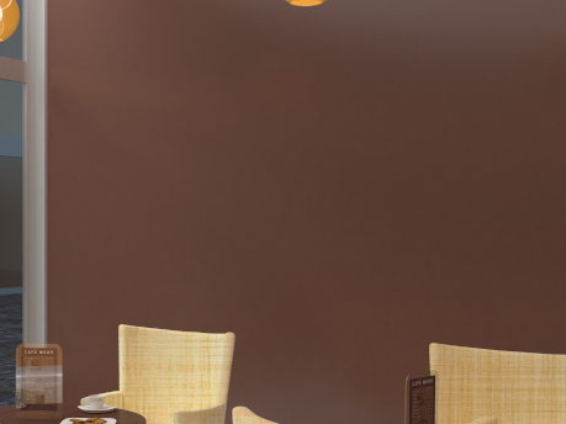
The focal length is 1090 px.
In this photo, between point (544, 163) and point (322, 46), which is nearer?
point (544, 163)

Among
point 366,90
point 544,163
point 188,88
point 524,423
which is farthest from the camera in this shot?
point 188,88

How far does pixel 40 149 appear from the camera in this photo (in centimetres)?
733

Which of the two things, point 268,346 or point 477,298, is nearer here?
point 477,298

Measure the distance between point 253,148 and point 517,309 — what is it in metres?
1.86

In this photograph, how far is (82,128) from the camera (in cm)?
721

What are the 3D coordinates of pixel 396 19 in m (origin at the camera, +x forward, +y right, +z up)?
(6.15, 0.62, 1.06)

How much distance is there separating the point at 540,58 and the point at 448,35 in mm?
540

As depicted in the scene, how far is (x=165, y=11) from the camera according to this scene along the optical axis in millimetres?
6920

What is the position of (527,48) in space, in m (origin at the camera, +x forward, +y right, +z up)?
(5.72, 1.23, 0.82)

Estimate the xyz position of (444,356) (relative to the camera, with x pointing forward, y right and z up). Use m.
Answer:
(4.92, 0.71, -0.64)

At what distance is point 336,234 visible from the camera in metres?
6.32

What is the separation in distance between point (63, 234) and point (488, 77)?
3.03 m

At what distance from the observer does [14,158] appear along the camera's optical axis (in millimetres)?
7159

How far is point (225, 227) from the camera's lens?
6.69m

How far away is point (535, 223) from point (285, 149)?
1.57 meters

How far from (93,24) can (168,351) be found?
257cm

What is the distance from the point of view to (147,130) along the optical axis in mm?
6970

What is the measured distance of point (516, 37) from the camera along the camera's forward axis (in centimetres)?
575

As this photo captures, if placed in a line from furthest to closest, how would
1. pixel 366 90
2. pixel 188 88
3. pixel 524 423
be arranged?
pixel 188 88 → pixel 366 90 → pixel 524 423

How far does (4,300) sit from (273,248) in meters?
1.88

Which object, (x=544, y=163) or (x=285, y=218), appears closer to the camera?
(x=544, y=163)

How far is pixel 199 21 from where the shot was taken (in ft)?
22.3
